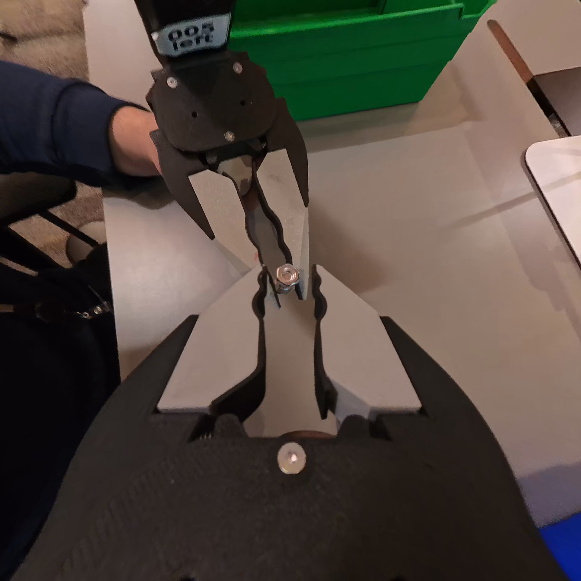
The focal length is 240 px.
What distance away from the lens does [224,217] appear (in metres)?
0.155

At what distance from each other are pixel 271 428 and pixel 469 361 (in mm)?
208

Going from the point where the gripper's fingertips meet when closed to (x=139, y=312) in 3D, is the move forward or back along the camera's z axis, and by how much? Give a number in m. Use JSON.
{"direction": "forward", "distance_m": 0.095}

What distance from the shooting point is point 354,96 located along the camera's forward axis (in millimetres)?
295

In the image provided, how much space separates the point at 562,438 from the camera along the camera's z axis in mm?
231

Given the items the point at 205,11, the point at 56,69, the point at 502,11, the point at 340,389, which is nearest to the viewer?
the point at 340,389

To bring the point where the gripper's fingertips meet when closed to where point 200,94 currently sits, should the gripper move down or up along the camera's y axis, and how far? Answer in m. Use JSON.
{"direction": "up", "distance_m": 0.103}

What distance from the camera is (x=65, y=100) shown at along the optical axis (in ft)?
0.743

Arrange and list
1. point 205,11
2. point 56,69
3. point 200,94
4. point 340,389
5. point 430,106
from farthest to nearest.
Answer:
point 56,69 > point 430,106 > point 200,94 > point 205,11 > point 340,389

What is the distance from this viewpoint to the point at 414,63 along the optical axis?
0.270 meters

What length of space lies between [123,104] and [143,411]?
291 mm

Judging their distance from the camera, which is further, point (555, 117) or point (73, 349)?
point (555, 117)

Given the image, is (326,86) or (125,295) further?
(326,86)

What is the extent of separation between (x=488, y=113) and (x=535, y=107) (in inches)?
2.81

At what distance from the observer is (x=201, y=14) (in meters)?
0.114

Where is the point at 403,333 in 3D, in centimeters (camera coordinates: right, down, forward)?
(4.0, 1.5, 8.6)

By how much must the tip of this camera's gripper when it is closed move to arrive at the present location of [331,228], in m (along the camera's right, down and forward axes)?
(0.047, -0.057, 0.126)

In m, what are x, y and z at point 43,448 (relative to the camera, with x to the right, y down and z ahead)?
(-0.246, 0.158, 0.243)

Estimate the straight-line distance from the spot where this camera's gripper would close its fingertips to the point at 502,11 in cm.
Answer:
58.5

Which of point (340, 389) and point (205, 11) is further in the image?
point (205, 11)

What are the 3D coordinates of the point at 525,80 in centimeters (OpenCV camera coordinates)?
(33.7, -30.1, 34.9)

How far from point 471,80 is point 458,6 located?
160 millimetres

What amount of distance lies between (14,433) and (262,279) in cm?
29.4

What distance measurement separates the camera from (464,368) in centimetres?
24.4

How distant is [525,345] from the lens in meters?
0.253

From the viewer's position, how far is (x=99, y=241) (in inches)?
41.07

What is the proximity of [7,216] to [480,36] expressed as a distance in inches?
28.88
